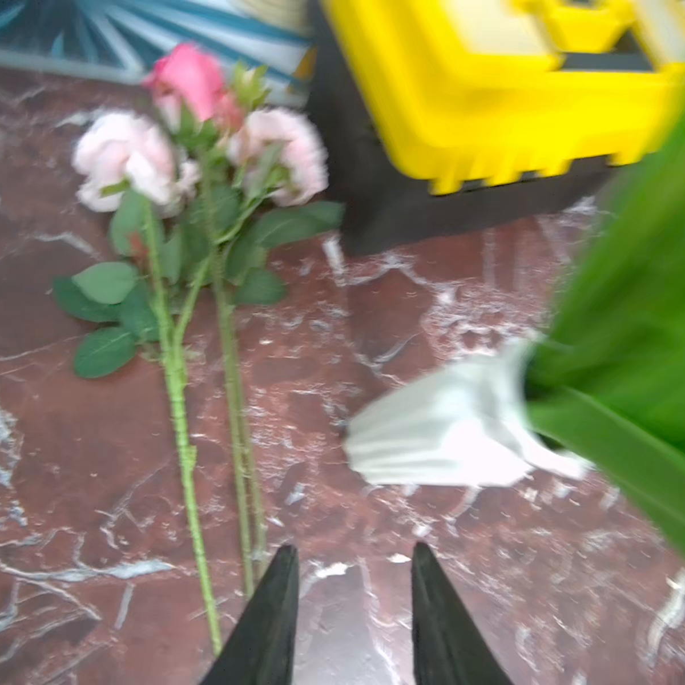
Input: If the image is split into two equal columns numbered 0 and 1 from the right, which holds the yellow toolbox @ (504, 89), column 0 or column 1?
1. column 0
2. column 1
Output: 1
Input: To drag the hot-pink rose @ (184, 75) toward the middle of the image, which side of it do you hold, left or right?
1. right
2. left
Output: 1
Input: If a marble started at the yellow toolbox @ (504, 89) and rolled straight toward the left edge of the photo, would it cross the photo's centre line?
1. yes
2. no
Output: 1
